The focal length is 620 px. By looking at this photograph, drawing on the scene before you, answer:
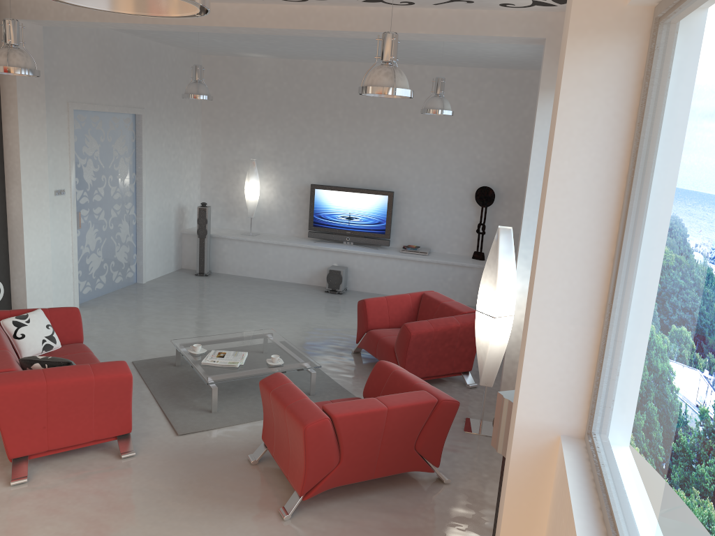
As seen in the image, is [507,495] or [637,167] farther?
[507,495]

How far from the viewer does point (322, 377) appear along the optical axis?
6.24 m

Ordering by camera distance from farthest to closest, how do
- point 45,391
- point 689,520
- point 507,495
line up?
point 45,391
point 507,495
point 689,520

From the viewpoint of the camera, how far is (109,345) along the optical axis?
6713mm

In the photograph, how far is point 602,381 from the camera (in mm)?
2605

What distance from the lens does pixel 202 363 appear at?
18.4ft

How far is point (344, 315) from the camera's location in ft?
27.6

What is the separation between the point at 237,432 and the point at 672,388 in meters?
3.98

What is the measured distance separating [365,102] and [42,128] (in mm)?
4798

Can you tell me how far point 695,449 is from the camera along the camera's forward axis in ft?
4.67

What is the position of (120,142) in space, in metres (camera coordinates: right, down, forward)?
(-3.26, -1.72, 8.52)

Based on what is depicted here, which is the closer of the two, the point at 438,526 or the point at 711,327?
the point at 711,327

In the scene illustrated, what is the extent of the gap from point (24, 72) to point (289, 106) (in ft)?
18.3

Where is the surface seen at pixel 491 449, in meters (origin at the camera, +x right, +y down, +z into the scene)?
(1.10, 1.48, 5.07)

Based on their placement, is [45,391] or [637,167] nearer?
[637,167]

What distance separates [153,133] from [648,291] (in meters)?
8.36

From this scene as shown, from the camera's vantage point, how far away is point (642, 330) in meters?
2.05

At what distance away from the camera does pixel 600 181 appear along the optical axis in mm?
2521

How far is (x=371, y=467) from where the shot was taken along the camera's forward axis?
415 centimetres

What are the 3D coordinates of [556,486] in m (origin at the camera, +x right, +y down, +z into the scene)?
(0.87, 0.95, 2.70)

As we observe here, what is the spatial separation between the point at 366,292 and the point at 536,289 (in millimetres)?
7078

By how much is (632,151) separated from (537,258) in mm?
566

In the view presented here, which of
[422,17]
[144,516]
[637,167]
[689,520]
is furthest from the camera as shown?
[422,17]
